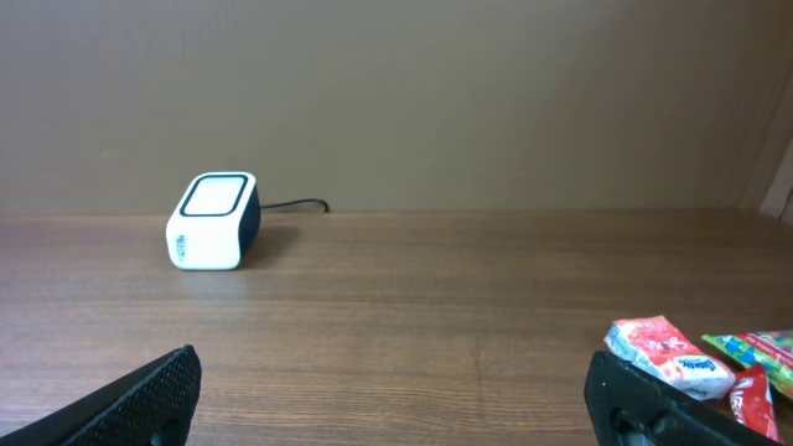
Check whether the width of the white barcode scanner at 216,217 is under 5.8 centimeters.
no
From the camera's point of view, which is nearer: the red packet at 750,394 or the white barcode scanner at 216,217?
the red packet
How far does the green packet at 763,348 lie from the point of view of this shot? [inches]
roughly 12.4 inches
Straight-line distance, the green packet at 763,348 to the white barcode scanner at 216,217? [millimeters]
roughly 543 millimeters
